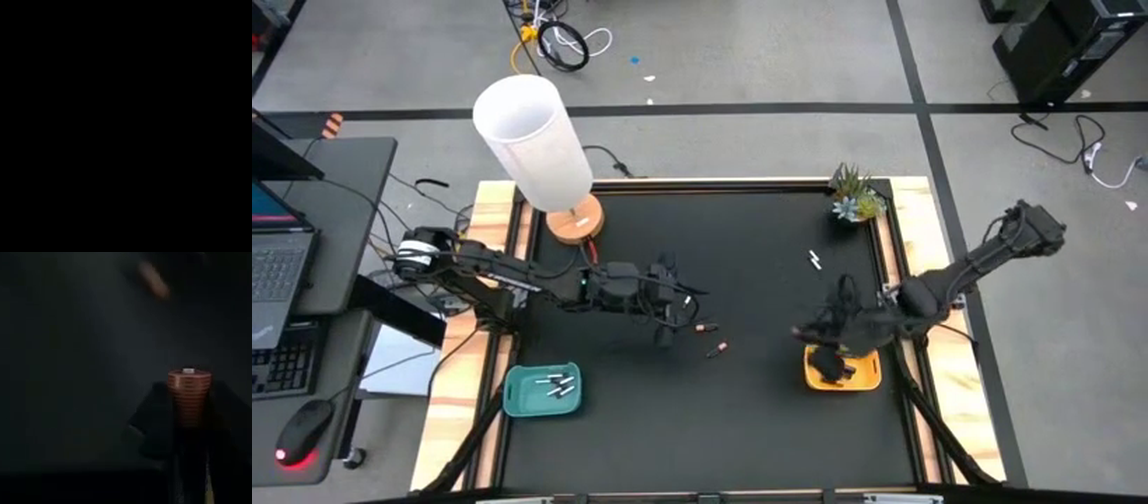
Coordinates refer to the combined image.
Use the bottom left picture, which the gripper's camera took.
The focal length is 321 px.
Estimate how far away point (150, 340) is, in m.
0.285
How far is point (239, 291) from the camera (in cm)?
28.1
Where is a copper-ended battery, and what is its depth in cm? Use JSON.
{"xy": [188, 394], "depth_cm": 9.2}
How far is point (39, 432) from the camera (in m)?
0.280
